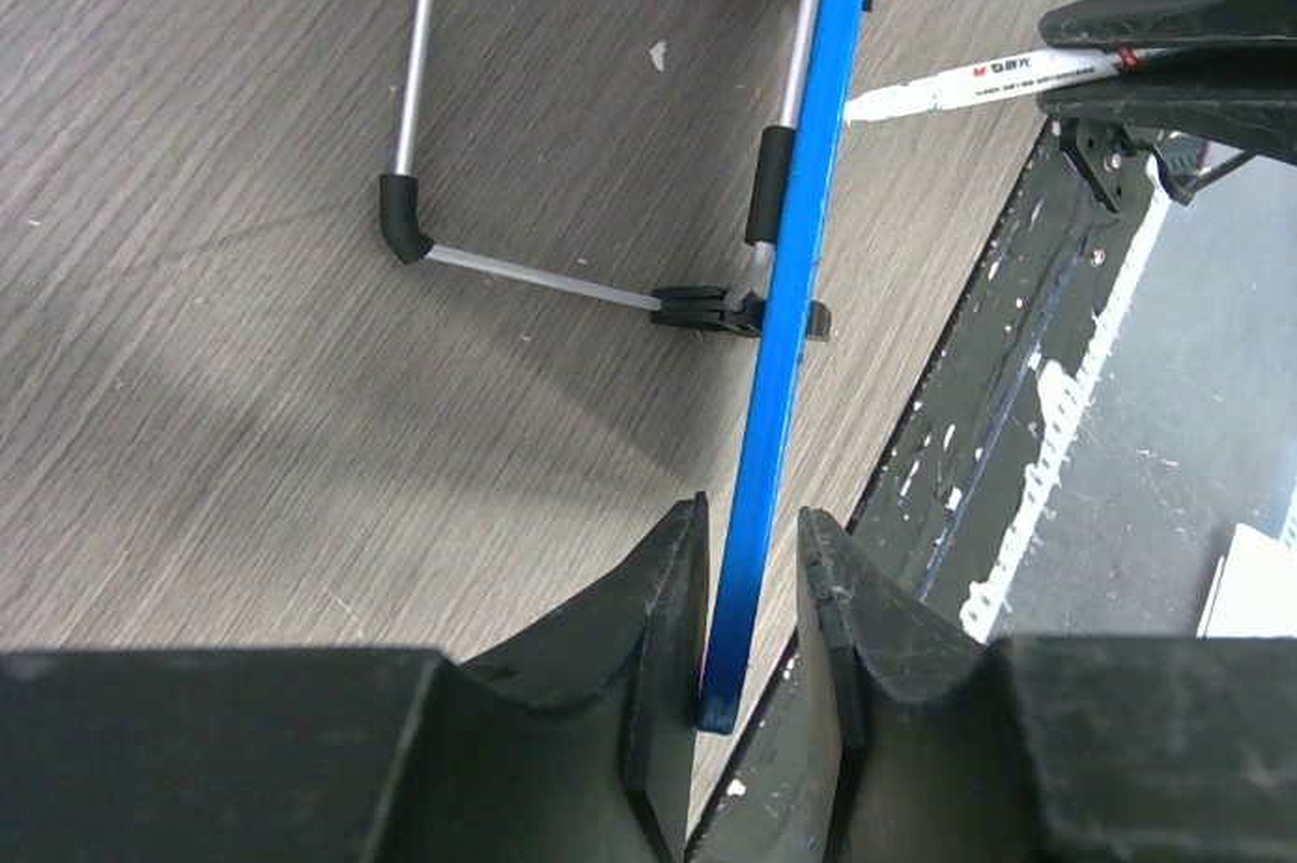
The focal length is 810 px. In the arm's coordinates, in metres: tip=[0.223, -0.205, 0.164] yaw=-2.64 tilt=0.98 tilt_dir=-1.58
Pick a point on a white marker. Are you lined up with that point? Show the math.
White marker: at (1045, 70)
Going straight down, the gripper lands at: (483, 452)
Offset right in the picture: about 0.105 m
Offset up in the picture: about 0.108 m
Picture right, in the arm's axes = (cos(yaw), sin(yaw)) = (cos(-2.64), sin(-2.64)) = (-0.877, -0.481)
Picture up, in the arm's axes = (-sin(yaw), cos(yaw)) = (0.481, -0.877)
Move = offset right * picture right + offset up * picture up = 0.105 * (-0.877, -0.481) + 0.108 * (0.481, -0.877) = (-0.040, -0.145) m
New position = tip + move = (0.223, -0.205) + (-0.040, -0.145) = (0.183, -0.350) m
Length of the move = sqrt((-0.040)^2 + (-0.145)^2) = 0.150 m
Lined up (within 0.02 m)? 0.150 >= 0.02, so no
